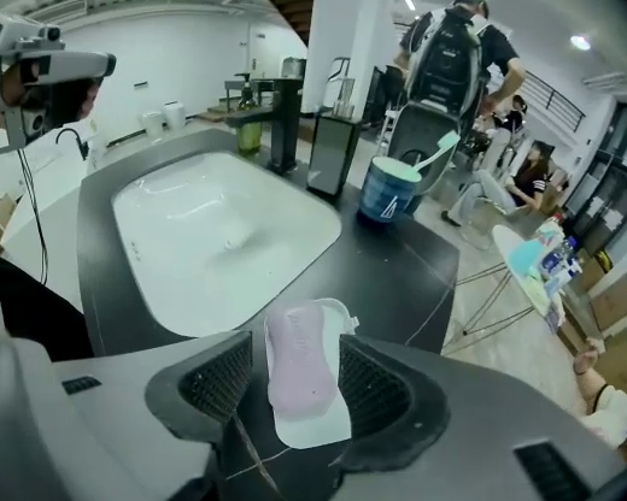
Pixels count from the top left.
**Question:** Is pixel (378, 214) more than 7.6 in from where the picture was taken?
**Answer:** yes

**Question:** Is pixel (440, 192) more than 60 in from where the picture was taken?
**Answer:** yes

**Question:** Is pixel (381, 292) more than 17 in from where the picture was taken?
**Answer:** no

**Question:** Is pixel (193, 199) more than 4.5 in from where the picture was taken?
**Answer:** yes

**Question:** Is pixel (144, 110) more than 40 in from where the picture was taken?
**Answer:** yes

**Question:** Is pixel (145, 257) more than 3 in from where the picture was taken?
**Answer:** yes

